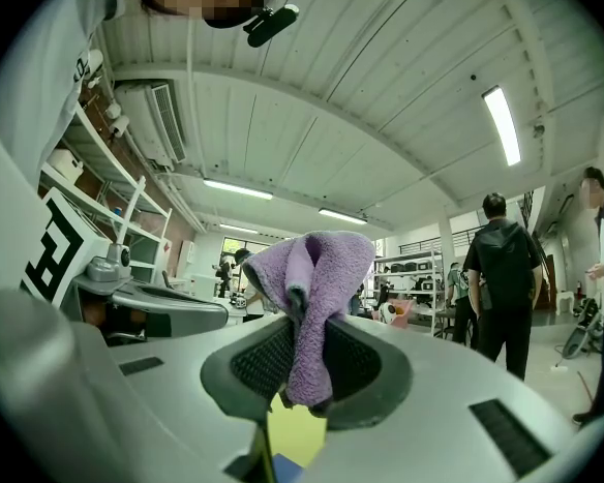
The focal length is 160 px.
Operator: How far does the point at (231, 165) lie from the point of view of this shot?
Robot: 2.70 m.
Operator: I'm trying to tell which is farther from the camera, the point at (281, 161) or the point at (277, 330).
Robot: The point at (281, 161).
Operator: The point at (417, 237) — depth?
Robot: 3.93 m.
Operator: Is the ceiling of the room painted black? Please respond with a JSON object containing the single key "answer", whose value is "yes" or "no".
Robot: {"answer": "no"}
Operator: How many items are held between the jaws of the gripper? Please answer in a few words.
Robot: One item
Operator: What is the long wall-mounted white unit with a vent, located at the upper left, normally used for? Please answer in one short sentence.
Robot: It is an air conditioner, normally used for cooling or heating a room.
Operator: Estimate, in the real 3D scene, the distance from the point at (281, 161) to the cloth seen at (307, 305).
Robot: 2.86 m.
